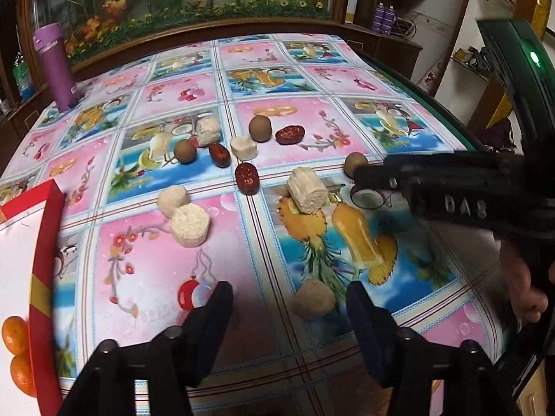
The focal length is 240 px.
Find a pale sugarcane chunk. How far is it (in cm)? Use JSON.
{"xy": [314, 298], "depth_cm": 13.1}
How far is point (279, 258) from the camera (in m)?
0.16
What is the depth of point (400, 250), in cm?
16.8
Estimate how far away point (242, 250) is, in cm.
16.0
